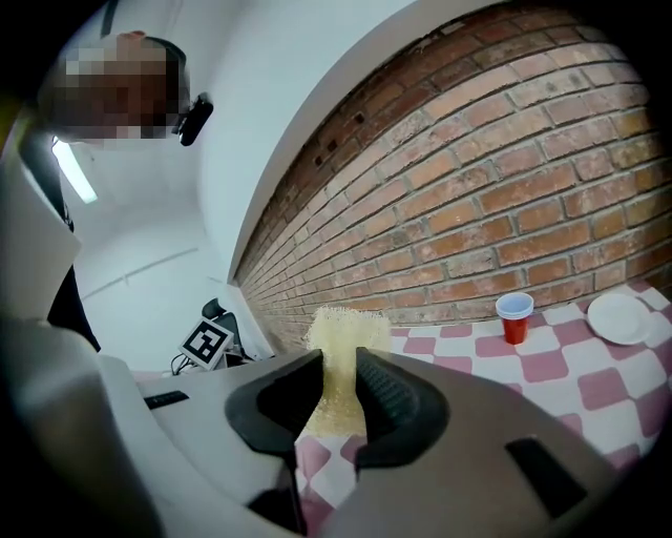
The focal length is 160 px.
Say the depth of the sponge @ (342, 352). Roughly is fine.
12 centimetres
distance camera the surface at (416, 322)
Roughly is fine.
46 centimetres
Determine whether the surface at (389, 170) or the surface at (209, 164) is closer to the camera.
the surface at (389, 170)
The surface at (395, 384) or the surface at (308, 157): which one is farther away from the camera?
the surface at (308, 157)
